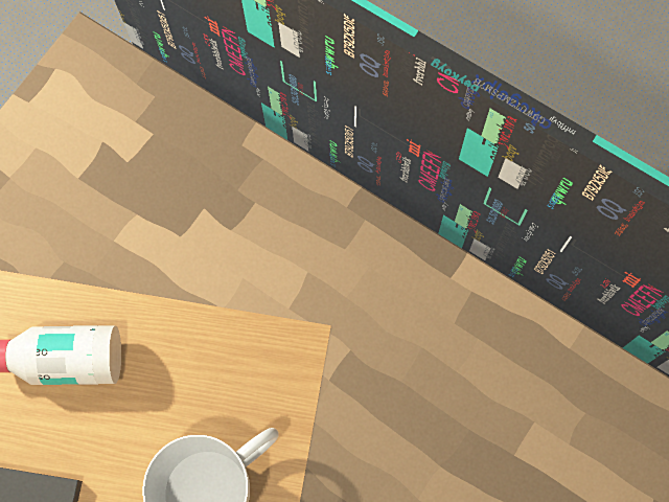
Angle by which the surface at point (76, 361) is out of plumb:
67°
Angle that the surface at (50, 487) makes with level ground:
0°
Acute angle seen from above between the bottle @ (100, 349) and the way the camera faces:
88°
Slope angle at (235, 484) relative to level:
0°
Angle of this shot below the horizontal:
74°
